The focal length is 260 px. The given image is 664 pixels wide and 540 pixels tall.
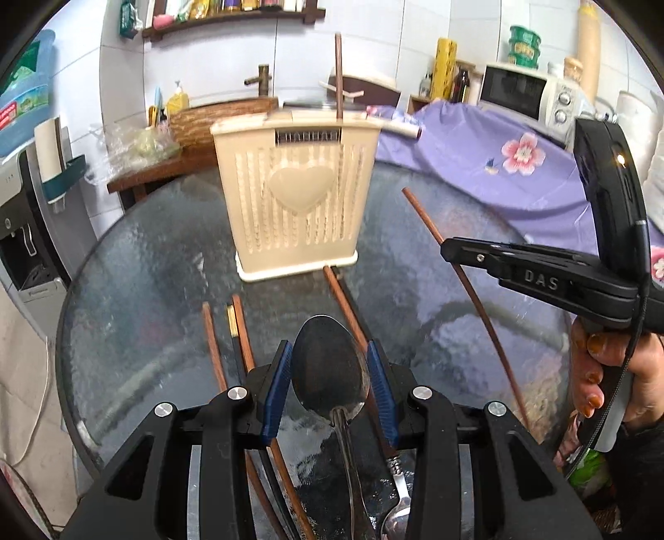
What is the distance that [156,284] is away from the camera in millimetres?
244

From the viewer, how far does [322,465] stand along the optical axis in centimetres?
13.6

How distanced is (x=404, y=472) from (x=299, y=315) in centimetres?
16.0

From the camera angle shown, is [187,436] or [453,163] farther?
[453,163]

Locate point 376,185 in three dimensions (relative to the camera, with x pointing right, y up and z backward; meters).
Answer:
(0.088, 0.186, -0.477)

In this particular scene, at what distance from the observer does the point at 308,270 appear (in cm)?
27.3

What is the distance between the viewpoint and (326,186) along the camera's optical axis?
211mm

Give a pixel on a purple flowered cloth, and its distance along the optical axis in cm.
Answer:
(498,166), 64.2 cm

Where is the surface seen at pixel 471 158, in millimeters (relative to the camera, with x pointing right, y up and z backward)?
(467, 404, -689)

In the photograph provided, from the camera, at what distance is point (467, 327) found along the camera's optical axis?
0.757 feet

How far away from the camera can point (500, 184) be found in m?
0.607

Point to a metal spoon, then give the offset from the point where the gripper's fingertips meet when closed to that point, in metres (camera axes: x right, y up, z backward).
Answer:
[328, 374], offset (-0.001, -0.009, 0.019)

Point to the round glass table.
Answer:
(145, 291)

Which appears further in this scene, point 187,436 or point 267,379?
point 267,379

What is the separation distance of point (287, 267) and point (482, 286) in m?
0.236

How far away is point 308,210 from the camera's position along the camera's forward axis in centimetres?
22.5

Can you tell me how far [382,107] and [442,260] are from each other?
2.574 ft

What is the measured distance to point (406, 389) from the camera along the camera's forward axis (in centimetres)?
8.1

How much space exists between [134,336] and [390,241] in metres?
0.323

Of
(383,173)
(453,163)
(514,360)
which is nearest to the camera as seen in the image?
(514,360)
